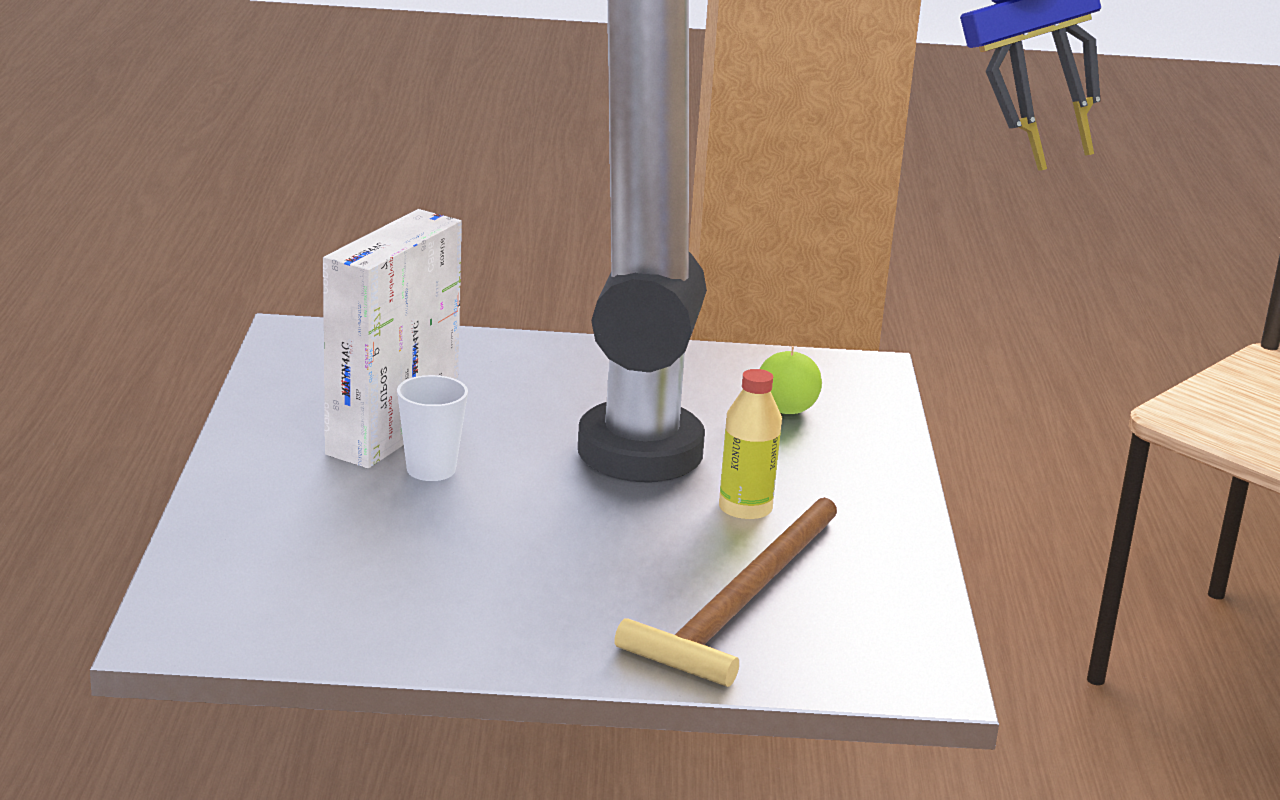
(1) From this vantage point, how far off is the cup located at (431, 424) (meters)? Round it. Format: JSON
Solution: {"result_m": 2.0}
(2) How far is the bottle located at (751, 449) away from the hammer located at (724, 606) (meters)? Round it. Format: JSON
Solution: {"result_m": 0.2}
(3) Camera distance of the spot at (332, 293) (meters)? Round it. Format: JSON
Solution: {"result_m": 2.0}
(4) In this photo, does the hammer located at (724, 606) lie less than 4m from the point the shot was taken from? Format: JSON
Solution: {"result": true}
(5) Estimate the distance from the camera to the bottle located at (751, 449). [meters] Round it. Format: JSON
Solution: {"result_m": 2.0}
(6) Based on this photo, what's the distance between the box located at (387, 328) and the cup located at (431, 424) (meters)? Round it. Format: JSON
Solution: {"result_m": 0.1}
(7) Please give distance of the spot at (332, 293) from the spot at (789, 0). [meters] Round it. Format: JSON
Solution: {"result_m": 1.1}
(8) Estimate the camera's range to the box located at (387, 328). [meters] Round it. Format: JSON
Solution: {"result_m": 2.0}
